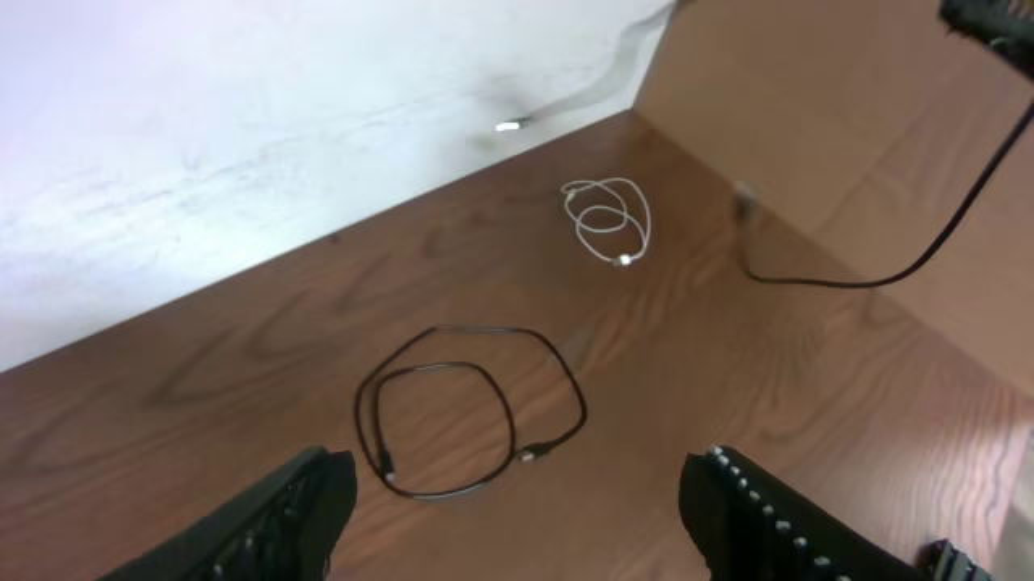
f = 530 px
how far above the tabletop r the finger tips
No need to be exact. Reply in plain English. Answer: The tips are 428 mm up.
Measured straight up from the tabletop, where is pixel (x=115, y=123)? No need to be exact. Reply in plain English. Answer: It's 219 mm up.
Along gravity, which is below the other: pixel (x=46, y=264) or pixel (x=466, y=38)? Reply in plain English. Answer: Pixel (x=46, y=264) is lower.
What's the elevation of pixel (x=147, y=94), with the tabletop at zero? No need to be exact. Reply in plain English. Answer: Its height is 236 mm.
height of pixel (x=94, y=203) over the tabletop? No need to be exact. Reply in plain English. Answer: It's 151 mm up.
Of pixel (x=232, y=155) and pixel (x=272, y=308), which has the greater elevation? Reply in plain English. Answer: It's pixel (x=232, y=155).
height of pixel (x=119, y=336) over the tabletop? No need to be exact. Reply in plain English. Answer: It's 0 mm up.
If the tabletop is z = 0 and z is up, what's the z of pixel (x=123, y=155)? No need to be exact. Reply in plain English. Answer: It's 189 mm up.
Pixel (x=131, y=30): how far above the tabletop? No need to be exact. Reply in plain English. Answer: Its height is 287 mm.
